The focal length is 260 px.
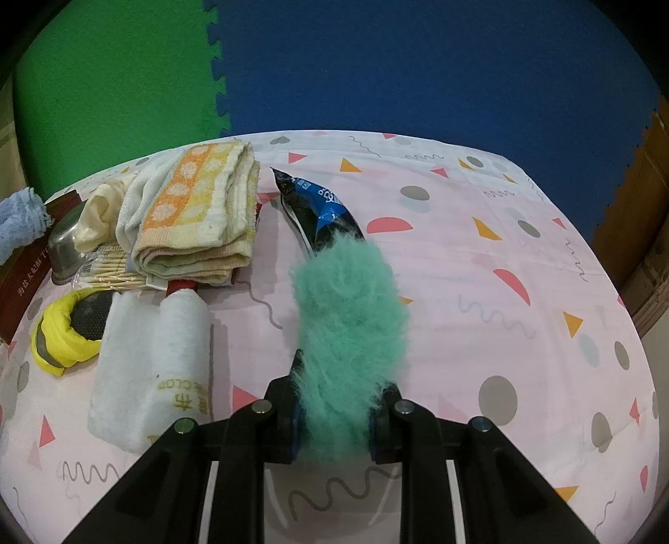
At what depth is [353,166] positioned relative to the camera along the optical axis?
279mm

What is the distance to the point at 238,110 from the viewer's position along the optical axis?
35.2cm

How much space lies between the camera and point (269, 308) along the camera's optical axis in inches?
5.83

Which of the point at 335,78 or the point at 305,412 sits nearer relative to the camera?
the point at 305,412

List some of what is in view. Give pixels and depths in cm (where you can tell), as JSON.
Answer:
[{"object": "steel bowl", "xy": [62, 250]}, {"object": "desk", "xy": [522, 334], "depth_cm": 13.4}]

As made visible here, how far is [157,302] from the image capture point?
14.8cm

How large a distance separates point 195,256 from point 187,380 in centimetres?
6.5

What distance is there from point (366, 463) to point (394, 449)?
39mm

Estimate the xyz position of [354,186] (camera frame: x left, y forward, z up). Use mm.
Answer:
(-25, 246, 104)

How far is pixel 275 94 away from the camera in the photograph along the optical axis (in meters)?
0.332

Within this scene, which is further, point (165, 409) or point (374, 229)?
point (374, 229)

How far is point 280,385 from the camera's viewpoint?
0.089m

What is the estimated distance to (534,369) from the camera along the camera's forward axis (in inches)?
4.61

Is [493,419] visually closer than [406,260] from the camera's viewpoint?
Yes

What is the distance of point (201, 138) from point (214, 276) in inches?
16.12

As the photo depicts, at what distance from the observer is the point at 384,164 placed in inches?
11.35

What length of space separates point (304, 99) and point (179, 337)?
41.1 centimetres

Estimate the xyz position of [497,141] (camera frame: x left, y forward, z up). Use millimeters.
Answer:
(-320, 353, 281)
